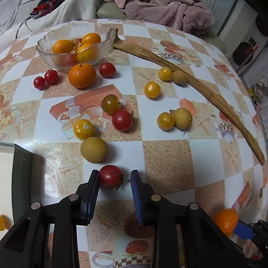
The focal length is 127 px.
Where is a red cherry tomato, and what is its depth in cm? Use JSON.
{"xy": [110, 176], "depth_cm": 11.0}
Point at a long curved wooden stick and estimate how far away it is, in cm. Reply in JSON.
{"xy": [196, 82], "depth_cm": 17.3}
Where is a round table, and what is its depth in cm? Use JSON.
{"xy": [165, 157], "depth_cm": 13.9}
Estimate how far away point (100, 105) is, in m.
0.153
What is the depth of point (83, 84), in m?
0.147
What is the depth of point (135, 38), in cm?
21.4
